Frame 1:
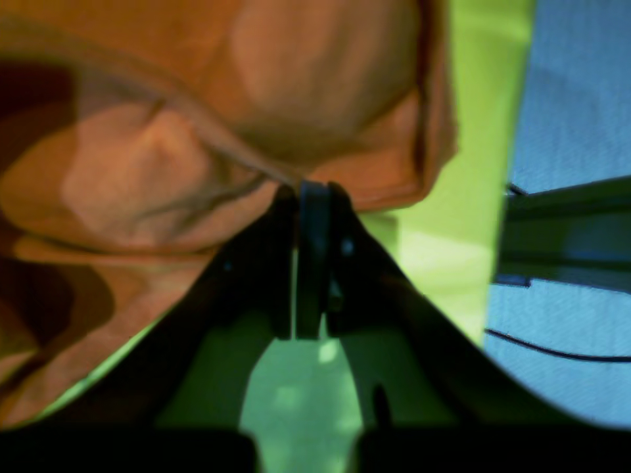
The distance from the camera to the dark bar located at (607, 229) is 17.6 centimeters.
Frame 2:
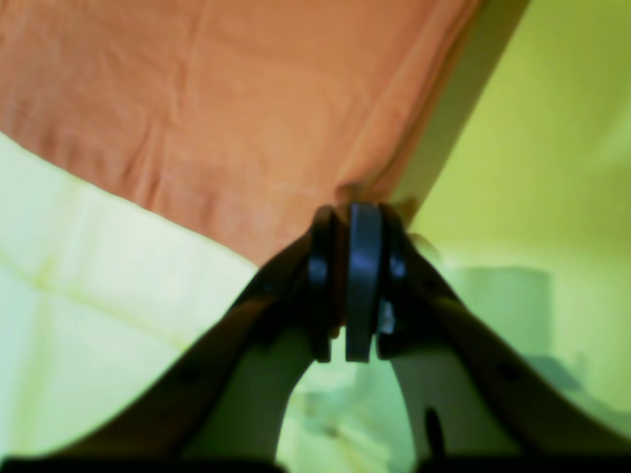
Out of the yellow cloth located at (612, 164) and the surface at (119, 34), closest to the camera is the yellow cloth located at (612, 164).
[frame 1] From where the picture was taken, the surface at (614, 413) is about 97.4 centimeters away.
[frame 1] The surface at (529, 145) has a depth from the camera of 85.3 centimeters.
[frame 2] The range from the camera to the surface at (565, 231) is 13.9 centimeters.
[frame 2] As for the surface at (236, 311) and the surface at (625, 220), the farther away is the surface at (625, 220).
